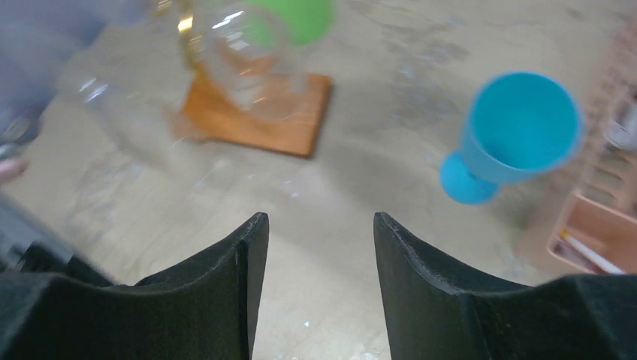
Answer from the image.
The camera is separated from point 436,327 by 7 cm.
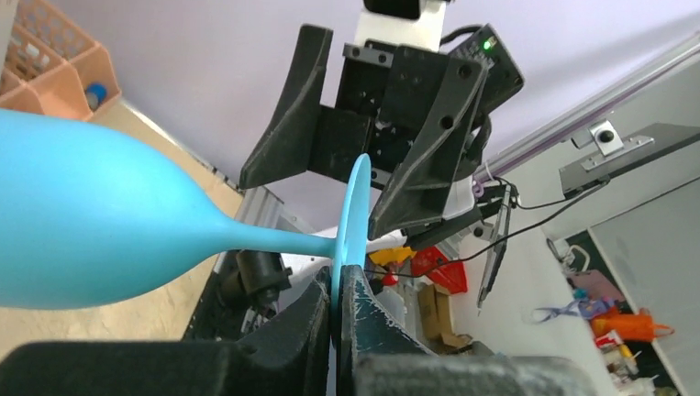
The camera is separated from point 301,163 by 29 cm.
